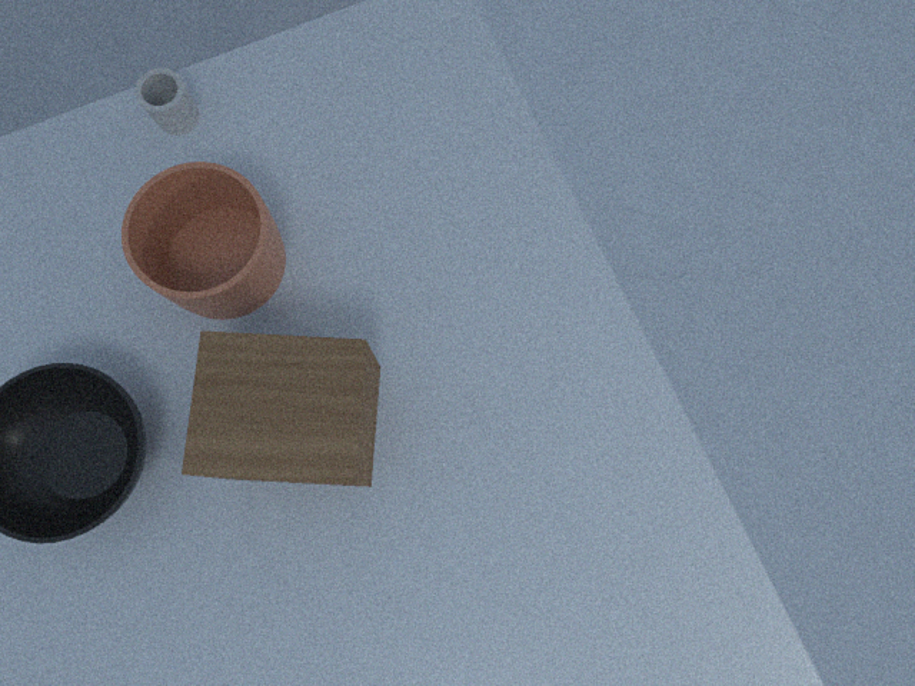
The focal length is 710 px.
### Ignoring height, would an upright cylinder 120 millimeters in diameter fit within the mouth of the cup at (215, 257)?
No

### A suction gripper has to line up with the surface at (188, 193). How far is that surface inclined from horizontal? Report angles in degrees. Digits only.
88

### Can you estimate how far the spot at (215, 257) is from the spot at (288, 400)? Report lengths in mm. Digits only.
148

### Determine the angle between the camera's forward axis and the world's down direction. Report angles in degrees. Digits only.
13

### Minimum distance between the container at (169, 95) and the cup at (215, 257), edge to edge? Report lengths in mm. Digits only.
57

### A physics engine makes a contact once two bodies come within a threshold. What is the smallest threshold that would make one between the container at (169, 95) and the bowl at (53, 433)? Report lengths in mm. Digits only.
171

